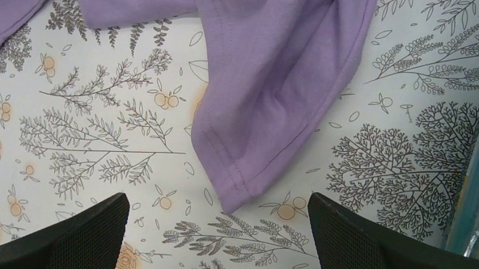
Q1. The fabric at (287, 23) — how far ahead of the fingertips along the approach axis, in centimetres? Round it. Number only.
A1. 7

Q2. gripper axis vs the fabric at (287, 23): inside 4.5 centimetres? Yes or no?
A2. no

